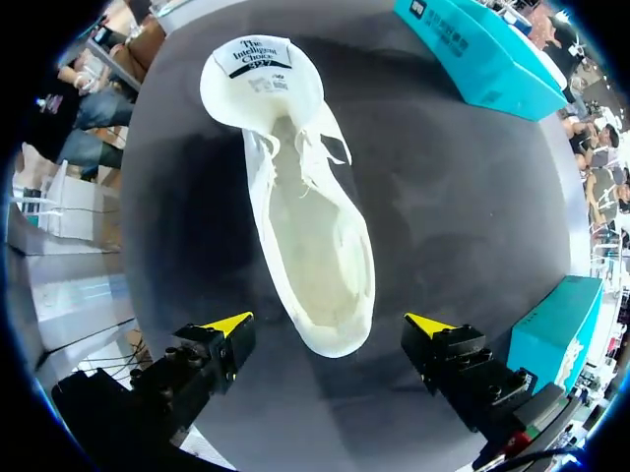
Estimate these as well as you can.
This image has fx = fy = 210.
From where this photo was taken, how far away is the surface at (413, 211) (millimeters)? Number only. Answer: 237
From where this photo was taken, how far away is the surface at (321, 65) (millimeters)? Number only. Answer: 236
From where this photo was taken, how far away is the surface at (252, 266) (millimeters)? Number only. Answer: 230
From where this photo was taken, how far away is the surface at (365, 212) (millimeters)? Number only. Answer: 235
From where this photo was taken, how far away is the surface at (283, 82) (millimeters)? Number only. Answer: 97
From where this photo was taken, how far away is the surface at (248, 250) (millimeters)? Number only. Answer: 230
